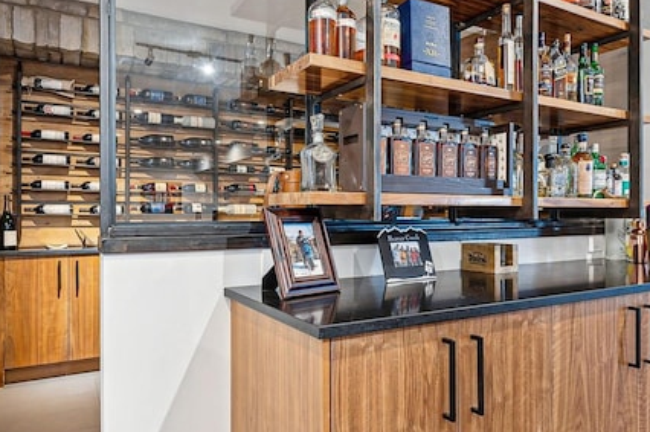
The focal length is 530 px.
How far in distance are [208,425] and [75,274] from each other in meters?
2.48

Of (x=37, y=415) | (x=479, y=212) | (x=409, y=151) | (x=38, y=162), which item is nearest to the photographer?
(x=409, y=151)

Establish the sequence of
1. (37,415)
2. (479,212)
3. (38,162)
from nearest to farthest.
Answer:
(479,212)
(37,415)
(38,162)

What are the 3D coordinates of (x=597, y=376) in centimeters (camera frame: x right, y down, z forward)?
(85, 50, 166)

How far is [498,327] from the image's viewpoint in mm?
1439

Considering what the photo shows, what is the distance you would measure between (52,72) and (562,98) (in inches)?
147

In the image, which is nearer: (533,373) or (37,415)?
(533,373)

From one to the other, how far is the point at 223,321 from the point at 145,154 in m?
0.67

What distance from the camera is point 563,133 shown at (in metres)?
2.59

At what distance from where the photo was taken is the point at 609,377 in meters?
1.69

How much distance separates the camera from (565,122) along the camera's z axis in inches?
94.6

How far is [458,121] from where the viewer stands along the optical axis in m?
2.13

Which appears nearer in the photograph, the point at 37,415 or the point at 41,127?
the point at 37,415

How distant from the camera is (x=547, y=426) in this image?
1546 mm

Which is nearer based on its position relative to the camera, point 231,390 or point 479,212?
point 231,390

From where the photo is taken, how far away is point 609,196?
93.4 inches

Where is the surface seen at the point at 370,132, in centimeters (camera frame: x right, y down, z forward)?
(14, -26, 163)

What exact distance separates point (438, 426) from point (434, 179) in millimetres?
829

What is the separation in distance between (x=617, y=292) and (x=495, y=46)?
1059mm

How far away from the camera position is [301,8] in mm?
2020

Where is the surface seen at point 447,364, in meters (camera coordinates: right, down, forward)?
(0.31, 0.38, 1.35)

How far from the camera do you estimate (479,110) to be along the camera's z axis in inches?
85.3

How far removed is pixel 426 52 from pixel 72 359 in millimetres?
3303
